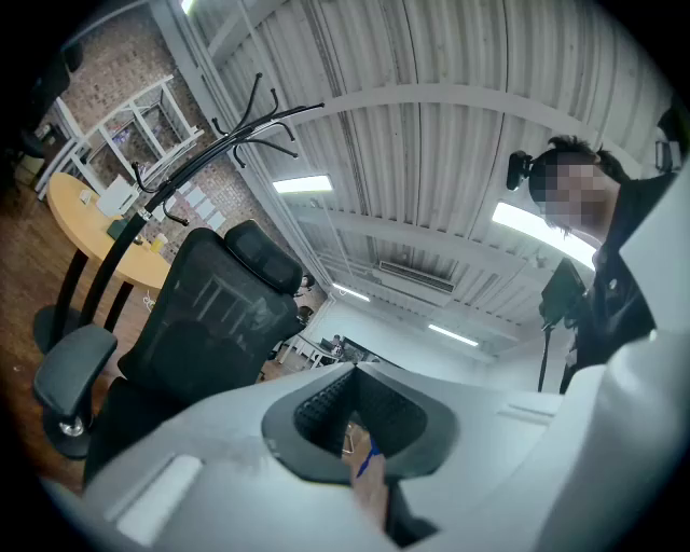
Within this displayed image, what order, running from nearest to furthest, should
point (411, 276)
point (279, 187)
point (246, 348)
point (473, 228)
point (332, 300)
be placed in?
point (246, 348)
point (473, 228)
point (279, 187)
point (411, 276)
point (332, 300)

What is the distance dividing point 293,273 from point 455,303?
345.3 cm

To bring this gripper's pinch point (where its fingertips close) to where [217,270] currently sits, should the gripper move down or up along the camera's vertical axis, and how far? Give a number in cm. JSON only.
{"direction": "up", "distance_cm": 8.3}

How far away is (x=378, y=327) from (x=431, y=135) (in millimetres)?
4044

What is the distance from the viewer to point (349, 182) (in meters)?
2.099

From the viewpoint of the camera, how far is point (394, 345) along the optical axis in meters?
3.974

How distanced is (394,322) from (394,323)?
0.029 meters

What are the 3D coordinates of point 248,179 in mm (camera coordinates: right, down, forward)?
(-1764, -1740, 2328)

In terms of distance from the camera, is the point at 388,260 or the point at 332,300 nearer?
the point at 388,260

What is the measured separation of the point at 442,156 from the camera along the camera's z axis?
1.279 meters

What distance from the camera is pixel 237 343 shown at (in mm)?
508

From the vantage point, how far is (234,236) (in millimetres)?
506

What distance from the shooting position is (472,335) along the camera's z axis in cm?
335.7

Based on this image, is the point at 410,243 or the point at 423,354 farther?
the point at 423,354

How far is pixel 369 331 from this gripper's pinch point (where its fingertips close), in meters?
4.337

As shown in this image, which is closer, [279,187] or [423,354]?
[279,187]

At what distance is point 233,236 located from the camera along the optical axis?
0.503 meters

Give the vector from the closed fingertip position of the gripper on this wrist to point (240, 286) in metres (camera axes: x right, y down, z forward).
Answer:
(-0.412, -0.026, 0.432)

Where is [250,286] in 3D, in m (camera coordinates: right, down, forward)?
(-0.381, 0.029, 0.573)

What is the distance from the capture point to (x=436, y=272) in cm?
265.7

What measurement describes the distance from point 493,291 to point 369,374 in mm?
3227

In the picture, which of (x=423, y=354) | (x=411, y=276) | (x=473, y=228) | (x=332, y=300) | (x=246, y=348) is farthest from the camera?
(x=332, y=300)

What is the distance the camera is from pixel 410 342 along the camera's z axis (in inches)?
155.39

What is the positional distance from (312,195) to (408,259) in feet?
6.501

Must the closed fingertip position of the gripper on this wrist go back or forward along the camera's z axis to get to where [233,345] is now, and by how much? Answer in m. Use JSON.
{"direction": "forward", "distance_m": 0.384}

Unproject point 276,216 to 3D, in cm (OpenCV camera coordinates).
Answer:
(-149.8, -129.0, 306.9)

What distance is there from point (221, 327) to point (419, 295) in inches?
120.72
